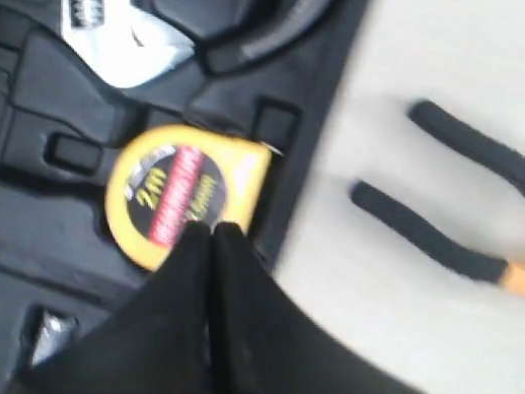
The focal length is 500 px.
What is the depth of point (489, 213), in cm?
21.0
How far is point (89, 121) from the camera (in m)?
0.204
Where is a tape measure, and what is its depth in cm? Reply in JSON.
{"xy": [171, 189], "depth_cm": 19.3}
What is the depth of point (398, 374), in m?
0.217
